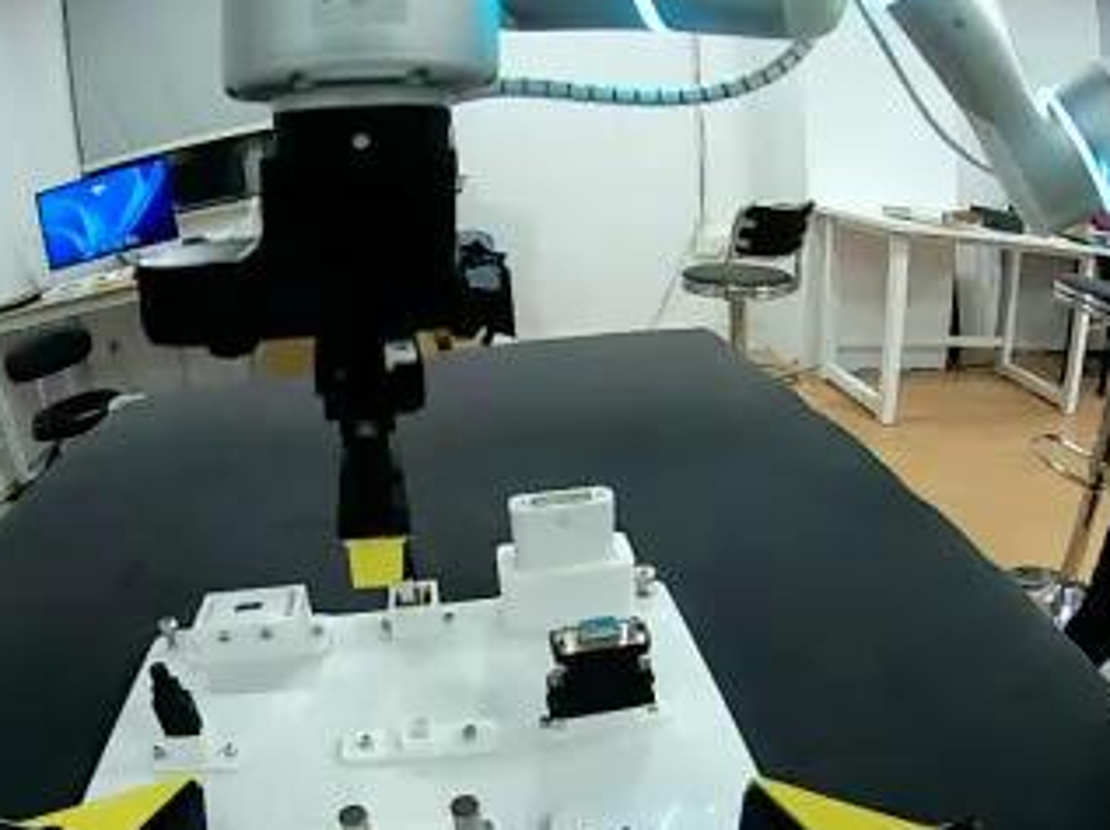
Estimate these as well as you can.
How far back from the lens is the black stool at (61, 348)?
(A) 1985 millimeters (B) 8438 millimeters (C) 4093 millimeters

(A) 1985 millimeters

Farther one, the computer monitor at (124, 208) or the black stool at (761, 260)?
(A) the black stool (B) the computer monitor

(B) the computer monitor

